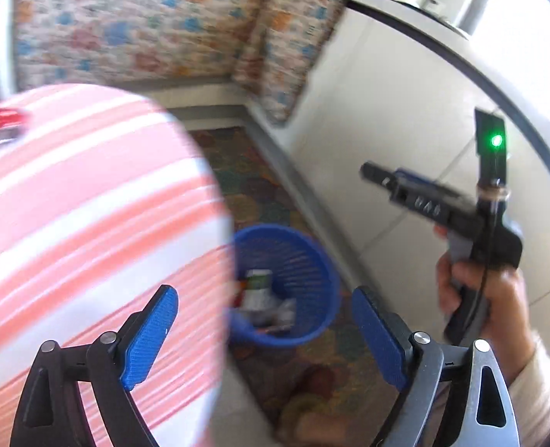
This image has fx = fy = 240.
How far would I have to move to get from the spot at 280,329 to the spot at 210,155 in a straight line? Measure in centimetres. 72.9
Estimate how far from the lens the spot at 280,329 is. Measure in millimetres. 530
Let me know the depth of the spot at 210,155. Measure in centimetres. 93.8
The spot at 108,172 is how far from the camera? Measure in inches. 7.9
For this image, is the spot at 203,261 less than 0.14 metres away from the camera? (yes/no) No.
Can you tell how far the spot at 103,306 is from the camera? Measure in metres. 0.134
